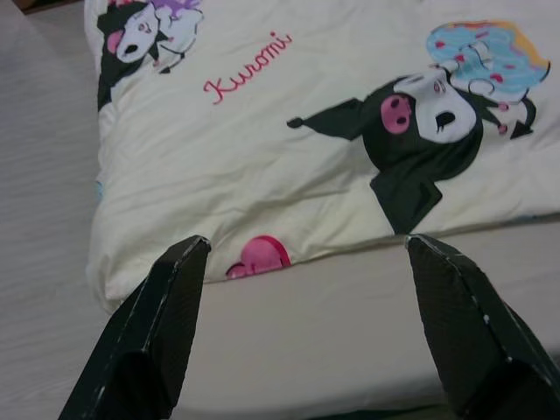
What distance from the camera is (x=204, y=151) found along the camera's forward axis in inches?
15.11

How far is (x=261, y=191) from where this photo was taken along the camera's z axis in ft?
1.165

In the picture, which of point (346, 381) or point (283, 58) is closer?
point (346, 381)

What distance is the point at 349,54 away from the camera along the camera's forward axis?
1.376 ft

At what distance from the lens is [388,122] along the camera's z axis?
36.0 centimetres

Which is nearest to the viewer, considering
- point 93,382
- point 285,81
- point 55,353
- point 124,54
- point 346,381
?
point 93,382

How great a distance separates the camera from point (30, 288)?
2.777 ft

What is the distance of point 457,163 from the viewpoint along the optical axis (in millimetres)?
359

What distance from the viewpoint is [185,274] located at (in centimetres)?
8.8

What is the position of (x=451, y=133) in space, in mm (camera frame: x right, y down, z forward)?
(169, -82, 361)

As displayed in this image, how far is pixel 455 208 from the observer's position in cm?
34.6

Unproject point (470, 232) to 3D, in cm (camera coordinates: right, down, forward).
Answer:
(18.1, 1.7, 34.9)

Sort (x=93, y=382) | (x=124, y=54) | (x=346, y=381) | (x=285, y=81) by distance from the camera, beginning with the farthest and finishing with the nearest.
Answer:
(x=124, y=54)
(x=285, y=81)
(x=346, y=381)
(x=93, y=382)

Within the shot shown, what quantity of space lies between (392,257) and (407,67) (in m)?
0.211

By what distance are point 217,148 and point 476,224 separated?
0.880ft

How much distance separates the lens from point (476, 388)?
72 millimetres

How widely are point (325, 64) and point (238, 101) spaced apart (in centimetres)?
11.1

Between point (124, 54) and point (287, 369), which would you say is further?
point (124, 54)

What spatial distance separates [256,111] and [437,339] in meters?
0.344

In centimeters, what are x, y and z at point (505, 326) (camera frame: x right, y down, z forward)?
(4.2, 2.1, 6.8)

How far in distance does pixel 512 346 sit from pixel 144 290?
73 millimetres

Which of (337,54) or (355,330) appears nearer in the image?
(355,330)

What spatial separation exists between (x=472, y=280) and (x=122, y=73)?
1.721 ft
